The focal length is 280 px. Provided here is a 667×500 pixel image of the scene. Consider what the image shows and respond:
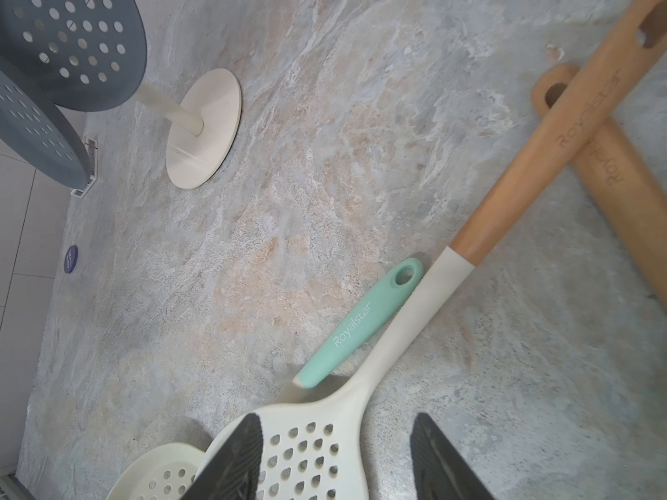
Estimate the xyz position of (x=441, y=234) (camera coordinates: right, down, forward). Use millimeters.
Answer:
(68, -8, 178)

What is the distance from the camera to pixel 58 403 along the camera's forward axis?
17.26 inches

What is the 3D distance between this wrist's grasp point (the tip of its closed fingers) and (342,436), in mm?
105

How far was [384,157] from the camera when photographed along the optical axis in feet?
0.691

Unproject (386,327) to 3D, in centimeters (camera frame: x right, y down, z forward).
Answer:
(3.5, 4.9, 18.5)

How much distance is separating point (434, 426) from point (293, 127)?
0.254 m

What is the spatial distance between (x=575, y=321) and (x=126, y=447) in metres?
0.442

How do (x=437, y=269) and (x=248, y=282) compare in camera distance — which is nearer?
(x=437, y=269)

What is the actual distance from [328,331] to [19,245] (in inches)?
29.80

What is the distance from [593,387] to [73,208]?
2.608ft

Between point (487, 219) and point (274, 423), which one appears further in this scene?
point (274, 423)

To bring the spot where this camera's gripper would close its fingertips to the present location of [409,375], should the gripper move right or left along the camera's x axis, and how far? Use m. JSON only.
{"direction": "right", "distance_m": 0.046}

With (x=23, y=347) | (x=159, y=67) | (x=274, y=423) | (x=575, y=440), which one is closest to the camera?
(x=575, y=440)

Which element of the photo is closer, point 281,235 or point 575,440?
point 575,440

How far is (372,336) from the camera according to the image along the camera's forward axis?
18.9cm

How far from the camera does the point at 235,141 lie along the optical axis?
0.314 metres

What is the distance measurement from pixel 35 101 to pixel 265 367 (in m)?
0.248

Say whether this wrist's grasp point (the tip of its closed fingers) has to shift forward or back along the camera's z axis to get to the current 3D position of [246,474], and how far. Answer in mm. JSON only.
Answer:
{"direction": "back", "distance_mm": 18}

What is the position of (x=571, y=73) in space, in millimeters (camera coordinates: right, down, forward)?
(119, -81, 144)

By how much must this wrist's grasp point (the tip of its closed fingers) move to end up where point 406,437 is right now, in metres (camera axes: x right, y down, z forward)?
(0.043, 0.050, 0.071)

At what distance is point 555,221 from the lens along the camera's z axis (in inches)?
5.83

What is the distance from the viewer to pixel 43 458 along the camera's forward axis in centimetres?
43.2

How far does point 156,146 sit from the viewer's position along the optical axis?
0.418 meters

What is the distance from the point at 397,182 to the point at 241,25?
30.4 cm

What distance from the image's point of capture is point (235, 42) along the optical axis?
0.353 m

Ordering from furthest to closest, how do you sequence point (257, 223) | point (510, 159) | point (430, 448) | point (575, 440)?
point (257, 223) > point (510, 159) > point (575, 440) > point (430, 448)

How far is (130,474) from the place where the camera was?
0.237 metres
